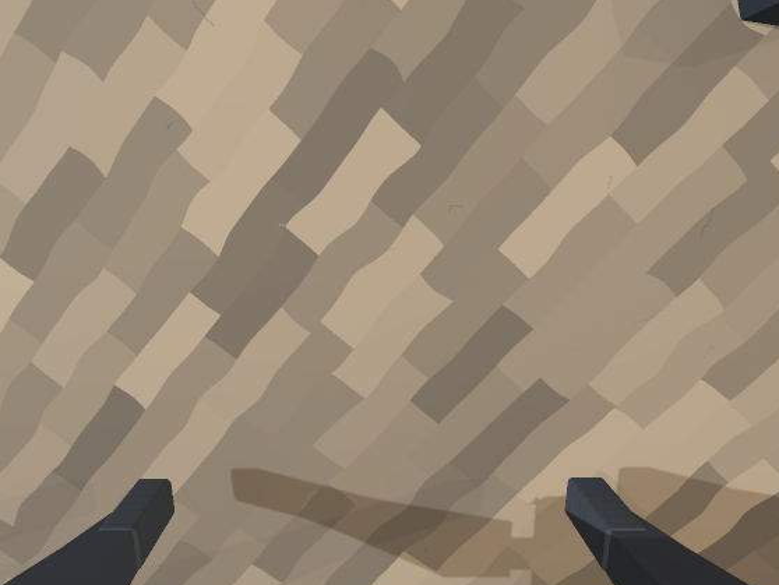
Counting only the direction the gripper points, the spot at <183, 284> is ahead of the jaw tips by 1.3 cm.
The lateral shift required before the jaws line up with the spot at <32, 253> is 8.6 cm left.
The left-right offset of the spot at <183, 284> with respect to the end effector is 4.8 cm left.
Measured along the approach axis, the fingertips are short of the spot at <32, 253> by 1.3 cm.
In the tool frame, the up-or-down offset from the tool line to the spot at <183, 284> is 5.2 cm up.
